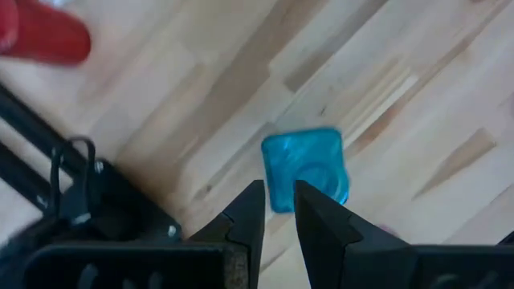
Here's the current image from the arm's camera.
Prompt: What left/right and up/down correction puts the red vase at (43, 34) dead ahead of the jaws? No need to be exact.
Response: That's 20 cm to the left and 7 cm up.

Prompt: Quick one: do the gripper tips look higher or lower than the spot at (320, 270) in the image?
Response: In the image, the gripper tips appear higher than the spot at (320, 270).

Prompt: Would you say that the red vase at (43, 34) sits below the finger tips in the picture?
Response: No.

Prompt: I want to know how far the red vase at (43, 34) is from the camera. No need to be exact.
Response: I'd say 22 cm.

